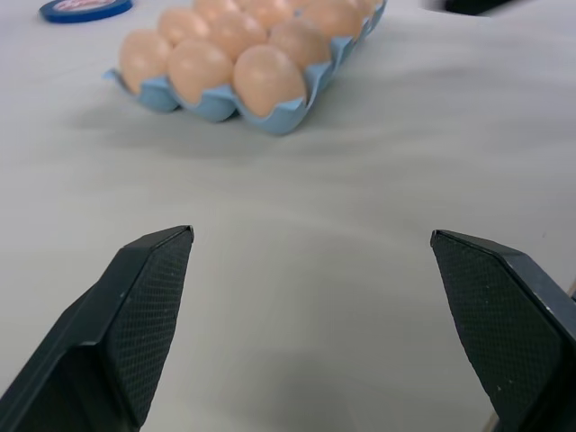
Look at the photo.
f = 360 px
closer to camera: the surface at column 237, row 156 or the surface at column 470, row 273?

the surface at column 470, row 273

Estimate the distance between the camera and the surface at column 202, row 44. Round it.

roughly 22 centimetres

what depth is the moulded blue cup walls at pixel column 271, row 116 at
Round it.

roughly 20 centimetres

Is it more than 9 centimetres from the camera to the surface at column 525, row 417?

no

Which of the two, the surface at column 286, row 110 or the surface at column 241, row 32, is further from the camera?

the surface at column 241, row 32

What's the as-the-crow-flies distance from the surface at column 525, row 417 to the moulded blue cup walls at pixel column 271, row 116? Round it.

roughly 17 centimetres

